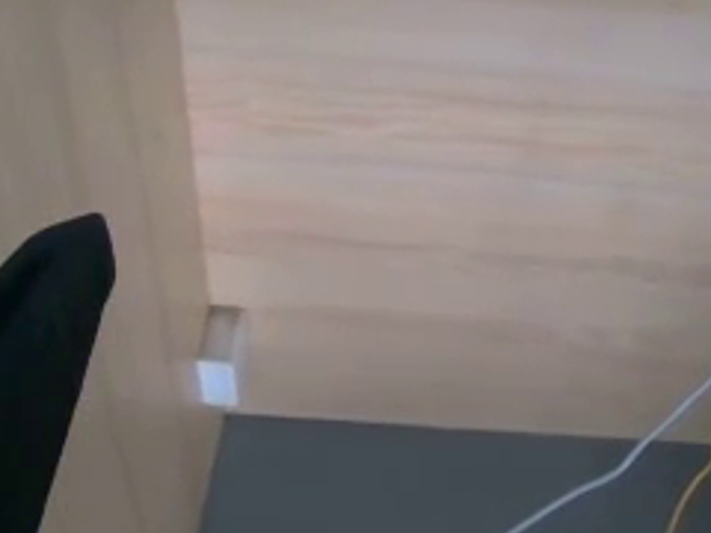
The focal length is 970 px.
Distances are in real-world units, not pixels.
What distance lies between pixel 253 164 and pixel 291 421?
0.402 m

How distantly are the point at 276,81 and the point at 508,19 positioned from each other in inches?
8.62

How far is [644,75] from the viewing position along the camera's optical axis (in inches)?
34.21

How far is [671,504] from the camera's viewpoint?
3.846ft

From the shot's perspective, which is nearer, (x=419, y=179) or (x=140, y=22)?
(x=140, y=22)

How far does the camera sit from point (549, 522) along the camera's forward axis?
45.60 inches

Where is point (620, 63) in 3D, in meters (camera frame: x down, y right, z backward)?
(-0.181, 0.238, -0.862)

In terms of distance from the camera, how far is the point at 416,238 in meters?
1.033

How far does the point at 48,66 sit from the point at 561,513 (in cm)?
83.5

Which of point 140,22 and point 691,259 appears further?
point 691,259

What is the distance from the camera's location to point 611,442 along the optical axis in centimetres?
122.6

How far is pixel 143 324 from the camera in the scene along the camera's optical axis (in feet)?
2.765

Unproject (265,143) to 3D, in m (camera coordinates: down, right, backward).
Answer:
(-0.119, -0.087, -0.963)

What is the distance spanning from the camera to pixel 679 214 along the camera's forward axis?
0.977m

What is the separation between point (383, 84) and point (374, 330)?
0.343m

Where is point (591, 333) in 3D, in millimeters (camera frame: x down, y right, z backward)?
(79, 274, -1115)

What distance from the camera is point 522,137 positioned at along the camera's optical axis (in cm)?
92.9

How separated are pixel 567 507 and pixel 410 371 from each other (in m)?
0.254

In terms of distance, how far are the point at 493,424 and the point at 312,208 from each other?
0.416 metres

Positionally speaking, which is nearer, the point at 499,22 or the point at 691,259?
the point at 499,22

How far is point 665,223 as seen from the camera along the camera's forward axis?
98.9cm
